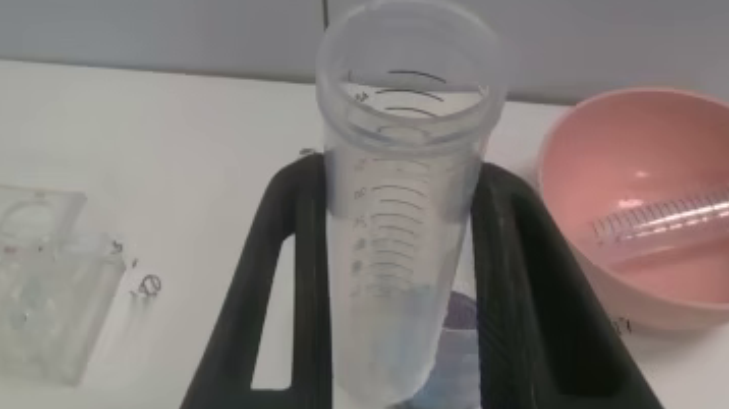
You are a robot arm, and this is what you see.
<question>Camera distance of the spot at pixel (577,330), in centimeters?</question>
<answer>Somewhere near 9.0 cm.</answer>
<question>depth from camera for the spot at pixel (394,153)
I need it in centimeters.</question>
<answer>It's roughly 10.7 cm from the lens.</answer>
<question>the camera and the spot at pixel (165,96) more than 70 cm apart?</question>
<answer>no</answer>
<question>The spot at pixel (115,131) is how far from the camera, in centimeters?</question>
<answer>The camera is 48.4 cm from the spot at pixel (115,131).</answer>
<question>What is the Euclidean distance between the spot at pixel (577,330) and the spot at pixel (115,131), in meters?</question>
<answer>0.454 m or so.</answer>
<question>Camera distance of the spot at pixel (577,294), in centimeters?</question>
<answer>The spot at pixel (577,294) sits about 9.4 cm away.</answer>
